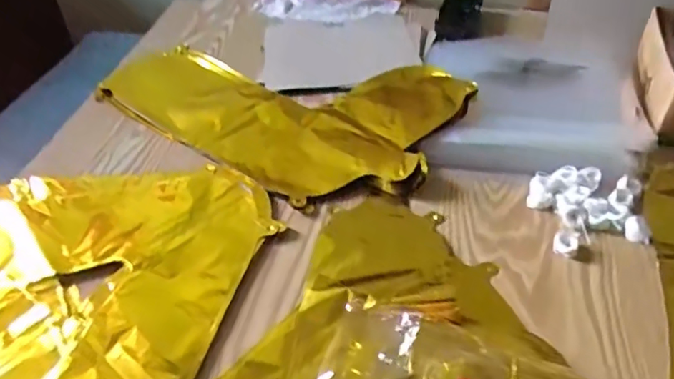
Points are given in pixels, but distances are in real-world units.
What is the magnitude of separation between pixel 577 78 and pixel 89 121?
1.890 feet

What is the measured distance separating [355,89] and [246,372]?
388 mm

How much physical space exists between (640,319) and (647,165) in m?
0.191

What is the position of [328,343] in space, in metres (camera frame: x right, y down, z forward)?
(-0.006, 0.114, 0.423)

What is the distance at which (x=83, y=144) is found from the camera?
639 millimetres

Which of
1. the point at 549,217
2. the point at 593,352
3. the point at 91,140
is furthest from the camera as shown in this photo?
the point at 91,140

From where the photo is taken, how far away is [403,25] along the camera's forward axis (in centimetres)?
81.2

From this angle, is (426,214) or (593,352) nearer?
(593,352)

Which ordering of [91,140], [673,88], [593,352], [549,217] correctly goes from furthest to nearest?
[91,140] → [673,88] → [549,217] → [593,352]

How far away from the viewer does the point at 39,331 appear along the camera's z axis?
1.437 feet

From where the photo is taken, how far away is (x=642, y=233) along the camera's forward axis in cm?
48.9

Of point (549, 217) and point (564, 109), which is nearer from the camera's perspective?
point (549, 217)

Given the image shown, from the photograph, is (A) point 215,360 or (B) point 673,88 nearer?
(A) point 215,360

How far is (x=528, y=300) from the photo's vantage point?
449 millimetres

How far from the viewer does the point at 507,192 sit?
1.795ft

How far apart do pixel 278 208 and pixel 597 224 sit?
28.7 centimetres

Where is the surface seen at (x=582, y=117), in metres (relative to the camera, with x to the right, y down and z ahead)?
(0.265, -0.078, 0.617)

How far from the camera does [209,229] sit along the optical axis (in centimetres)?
52.0

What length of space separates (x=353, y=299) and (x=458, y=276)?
87mm

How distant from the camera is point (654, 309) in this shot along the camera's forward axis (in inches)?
17.24

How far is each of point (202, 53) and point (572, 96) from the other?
0.481 m

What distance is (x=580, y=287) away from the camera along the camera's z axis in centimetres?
46.0

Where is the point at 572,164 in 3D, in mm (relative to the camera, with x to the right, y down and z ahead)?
(233, -24, 565)
